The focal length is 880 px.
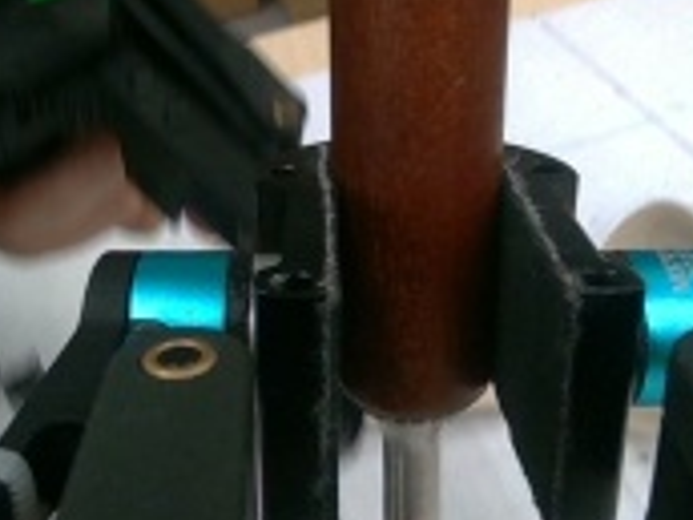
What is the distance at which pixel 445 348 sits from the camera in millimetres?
99

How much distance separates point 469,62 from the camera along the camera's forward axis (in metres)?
0.084

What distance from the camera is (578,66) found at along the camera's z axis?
495 millimetres

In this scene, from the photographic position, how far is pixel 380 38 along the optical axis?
0.273 feet

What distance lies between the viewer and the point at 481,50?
84mm

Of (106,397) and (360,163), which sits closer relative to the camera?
(106,397)

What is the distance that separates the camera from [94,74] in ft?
0.568

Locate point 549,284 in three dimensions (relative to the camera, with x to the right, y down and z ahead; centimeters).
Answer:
(1.9, 0.2, 8.2)

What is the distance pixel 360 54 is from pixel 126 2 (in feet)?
0.360

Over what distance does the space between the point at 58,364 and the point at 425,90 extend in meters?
0.043

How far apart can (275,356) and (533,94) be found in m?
0.427

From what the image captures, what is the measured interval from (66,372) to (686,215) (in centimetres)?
27.8

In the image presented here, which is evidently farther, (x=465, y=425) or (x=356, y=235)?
(x=465, y=425)

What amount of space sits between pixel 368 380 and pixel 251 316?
2.5cm

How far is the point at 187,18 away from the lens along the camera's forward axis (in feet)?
0.586

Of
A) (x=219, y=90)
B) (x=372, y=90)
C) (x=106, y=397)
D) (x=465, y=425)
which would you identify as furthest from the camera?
(x=465, y=425)

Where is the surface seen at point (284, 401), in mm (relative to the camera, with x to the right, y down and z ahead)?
(-6, 12, 79)

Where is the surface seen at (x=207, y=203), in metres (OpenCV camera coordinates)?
(-0.028, -0.012, 0.176)

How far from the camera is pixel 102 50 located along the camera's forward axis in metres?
0.169

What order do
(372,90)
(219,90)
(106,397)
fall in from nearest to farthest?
1. (106,397)
2. (372,90)
3. (219,90)

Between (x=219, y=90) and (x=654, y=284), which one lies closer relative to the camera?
(x=654, y=284)

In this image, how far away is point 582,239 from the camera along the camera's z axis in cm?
8.4

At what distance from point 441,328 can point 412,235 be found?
1.2 cm
